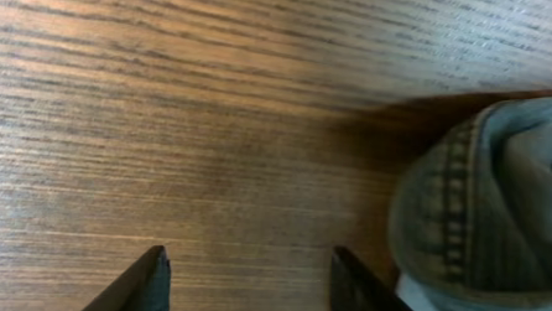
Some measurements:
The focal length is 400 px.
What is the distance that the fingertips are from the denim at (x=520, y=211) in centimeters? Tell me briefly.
7.9cm.
